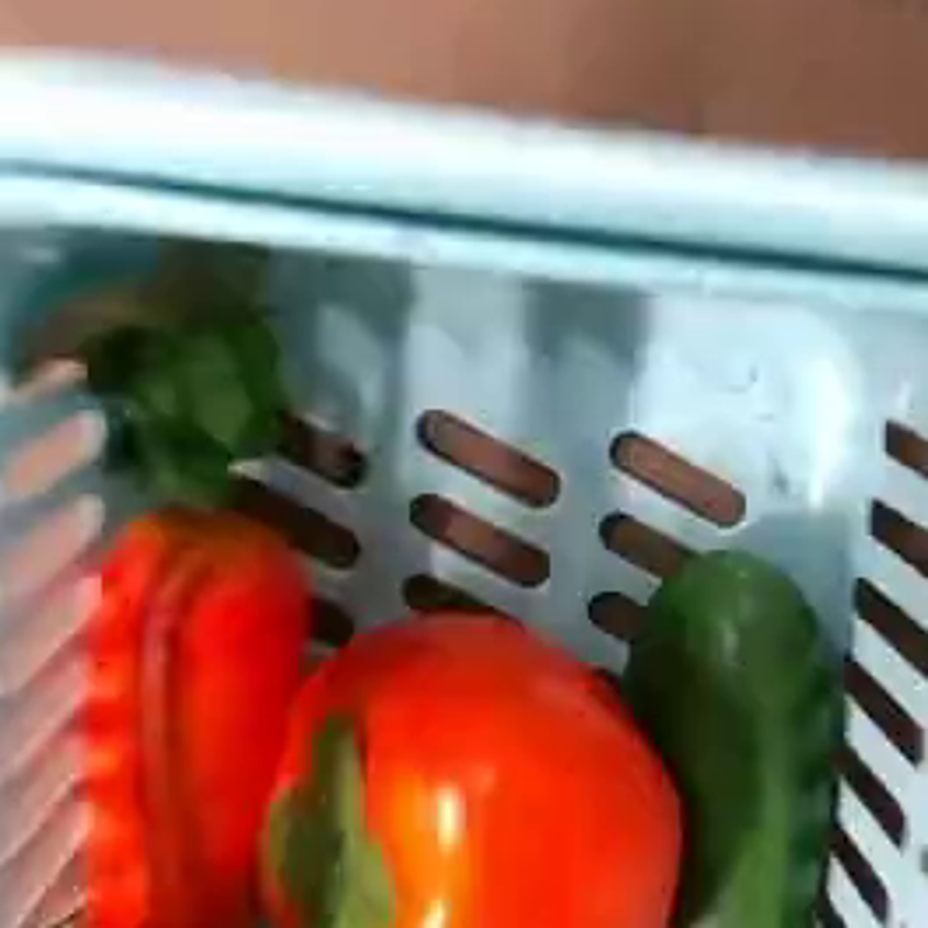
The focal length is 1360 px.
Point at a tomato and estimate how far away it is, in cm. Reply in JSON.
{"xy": [474, 821], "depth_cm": 22.9}
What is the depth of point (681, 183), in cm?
13.0
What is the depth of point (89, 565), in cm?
25.8
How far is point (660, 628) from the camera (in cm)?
28.2
